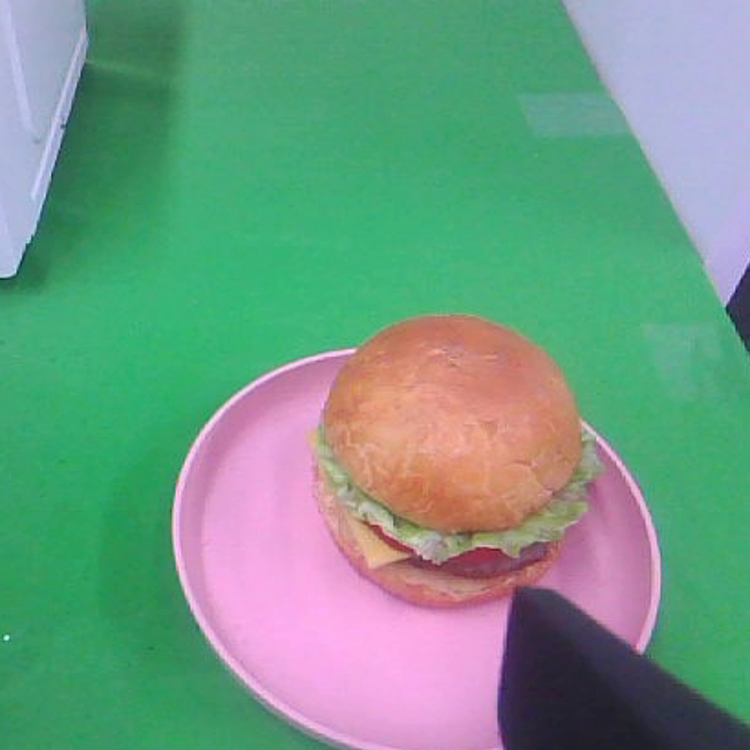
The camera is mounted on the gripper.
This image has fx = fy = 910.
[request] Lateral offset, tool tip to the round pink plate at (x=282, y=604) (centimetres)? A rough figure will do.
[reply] Estimate: 2 cm right.
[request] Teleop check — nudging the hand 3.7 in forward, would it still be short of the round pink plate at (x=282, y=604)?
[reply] yes
